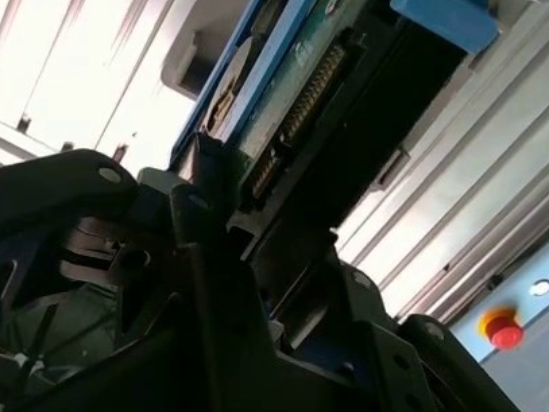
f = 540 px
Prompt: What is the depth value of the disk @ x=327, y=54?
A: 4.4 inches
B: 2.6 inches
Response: A: 4.4 inches

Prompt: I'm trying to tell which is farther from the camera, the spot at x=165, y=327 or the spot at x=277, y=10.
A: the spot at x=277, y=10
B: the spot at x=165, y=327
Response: A: the spot at x=277, y=10

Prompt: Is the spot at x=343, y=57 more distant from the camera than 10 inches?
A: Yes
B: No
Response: B: No

